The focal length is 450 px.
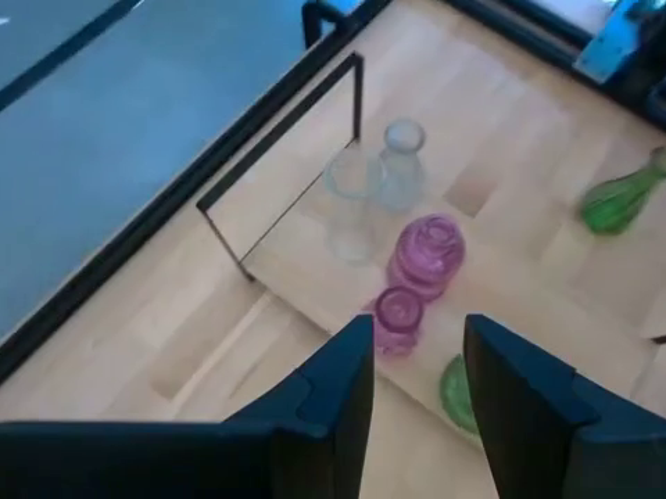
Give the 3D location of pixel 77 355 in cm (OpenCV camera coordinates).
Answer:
(-26.6, 11.1, 49.3)

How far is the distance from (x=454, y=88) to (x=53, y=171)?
1.403 m

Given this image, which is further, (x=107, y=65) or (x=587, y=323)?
(x=107, y=65)

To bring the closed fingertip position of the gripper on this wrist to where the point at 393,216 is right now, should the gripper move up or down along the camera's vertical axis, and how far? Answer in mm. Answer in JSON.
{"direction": "up", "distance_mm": 56}

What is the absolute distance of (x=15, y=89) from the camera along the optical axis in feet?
5.416

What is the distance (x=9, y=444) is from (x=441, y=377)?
0.393 m

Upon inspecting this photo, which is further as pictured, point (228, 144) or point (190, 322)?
point (228, 144)

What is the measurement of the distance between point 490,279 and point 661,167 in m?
0.207

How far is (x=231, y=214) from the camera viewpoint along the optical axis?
54.9cm

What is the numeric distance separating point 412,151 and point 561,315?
0.238m

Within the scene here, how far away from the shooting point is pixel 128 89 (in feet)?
5.408

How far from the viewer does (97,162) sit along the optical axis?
1.539 meters

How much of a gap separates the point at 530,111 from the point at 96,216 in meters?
1.329

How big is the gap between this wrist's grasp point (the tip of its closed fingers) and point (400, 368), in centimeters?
34.8

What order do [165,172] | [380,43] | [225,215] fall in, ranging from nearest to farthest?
[225,215], [380,43], [165,172]

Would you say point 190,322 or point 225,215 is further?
point 225,215

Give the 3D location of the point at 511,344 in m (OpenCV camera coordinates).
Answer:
(0.034, 0.018, 0.084)

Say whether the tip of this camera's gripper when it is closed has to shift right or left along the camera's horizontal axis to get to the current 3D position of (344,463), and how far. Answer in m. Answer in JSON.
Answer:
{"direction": "left", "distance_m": 0.019}

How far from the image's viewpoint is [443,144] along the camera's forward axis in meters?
0.582

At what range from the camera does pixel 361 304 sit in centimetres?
46.2

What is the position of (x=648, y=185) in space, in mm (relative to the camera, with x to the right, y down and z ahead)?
(340, -70, 452)

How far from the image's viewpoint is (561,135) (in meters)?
0.588

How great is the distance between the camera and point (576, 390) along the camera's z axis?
6.4 cm

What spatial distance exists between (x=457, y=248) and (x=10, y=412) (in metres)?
0.466

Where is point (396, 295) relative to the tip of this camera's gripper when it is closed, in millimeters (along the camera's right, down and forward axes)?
(29, 16, 242)

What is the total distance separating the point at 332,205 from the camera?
0.503 meters

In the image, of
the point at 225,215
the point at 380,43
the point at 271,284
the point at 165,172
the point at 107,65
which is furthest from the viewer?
the point at 107,65
